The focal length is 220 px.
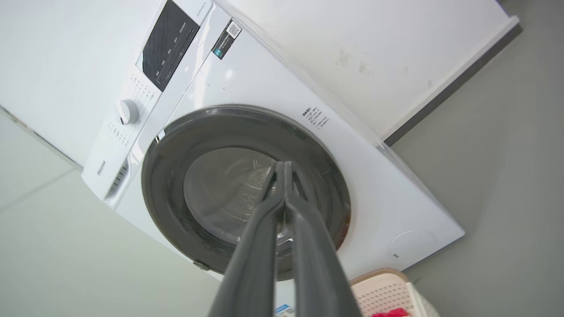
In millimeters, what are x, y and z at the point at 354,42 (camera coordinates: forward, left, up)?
(885, -306, 468)

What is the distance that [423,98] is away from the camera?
936 mm

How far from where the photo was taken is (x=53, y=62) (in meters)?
1.05

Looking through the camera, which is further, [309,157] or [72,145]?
[72,145]

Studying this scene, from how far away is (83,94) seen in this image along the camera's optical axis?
3.660ft

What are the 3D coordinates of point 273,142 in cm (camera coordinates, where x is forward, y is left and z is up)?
(42.7, 1.3, 2.6)

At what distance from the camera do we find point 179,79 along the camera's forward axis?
43.1 centimetres

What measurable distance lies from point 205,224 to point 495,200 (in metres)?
0.77

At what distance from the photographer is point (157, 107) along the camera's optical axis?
0.46m

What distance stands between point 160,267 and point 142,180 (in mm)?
919

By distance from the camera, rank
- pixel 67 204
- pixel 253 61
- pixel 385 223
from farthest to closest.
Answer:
pixel 67 204 → pixel 385 223 → pixel 253 61

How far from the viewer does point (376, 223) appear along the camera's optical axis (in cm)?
51.9

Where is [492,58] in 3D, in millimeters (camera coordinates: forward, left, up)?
(839, -870, 397)

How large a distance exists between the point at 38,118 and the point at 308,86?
1.66 m

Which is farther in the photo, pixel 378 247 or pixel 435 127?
pixel 435 127

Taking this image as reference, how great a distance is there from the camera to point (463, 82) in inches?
34.98

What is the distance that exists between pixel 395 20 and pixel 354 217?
2.629ft

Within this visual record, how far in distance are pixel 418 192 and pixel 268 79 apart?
1.317 feet

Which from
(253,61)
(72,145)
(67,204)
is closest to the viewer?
(253,61)

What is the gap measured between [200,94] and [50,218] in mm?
1197

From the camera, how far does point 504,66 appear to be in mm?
768

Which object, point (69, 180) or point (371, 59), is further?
point (69, 180)

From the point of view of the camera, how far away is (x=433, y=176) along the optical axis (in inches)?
29.11
